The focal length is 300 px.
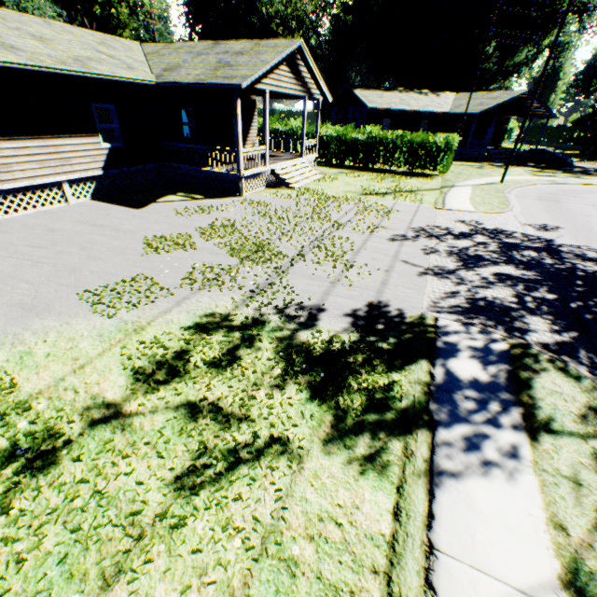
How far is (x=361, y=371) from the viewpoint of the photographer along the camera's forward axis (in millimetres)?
4930

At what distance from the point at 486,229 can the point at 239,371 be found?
37.7 ft

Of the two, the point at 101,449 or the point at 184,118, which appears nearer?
the point at 101,449

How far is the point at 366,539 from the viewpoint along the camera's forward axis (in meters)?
3.02

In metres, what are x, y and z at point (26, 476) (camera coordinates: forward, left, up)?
(3.35, 3.05, -2.00)

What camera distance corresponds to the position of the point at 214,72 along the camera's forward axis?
12867mm

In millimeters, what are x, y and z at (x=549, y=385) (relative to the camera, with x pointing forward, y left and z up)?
(4793, -4037, -1400)

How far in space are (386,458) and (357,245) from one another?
284 inches

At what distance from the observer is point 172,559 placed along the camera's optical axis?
2.82 meters

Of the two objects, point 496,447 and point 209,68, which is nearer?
point 496,447

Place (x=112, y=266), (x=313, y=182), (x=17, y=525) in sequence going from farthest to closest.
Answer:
(x=313, y=182), (x=112, y=266), (x=17, y=525)

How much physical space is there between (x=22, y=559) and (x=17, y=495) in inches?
28.9

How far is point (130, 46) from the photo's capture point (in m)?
16.5

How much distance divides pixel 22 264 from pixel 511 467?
1086 centimetres

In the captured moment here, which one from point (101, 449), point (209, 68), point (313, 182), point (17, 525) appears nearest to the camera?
point (17, 525)

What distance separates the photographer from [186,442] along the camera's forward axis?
3.80 metres

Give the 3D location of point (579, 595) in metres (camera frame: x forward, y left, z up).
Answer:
(2.66, -2.50, -2.64)

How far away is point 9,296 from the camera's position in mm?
6402

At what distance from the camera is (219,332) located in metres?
5.70

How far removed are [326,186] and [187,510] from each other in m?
17.4

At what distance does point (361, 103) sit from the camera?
33281mm

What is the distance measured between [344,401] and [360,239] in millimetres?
7087

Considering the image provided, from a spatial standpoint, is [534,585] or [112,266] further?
[112,266]
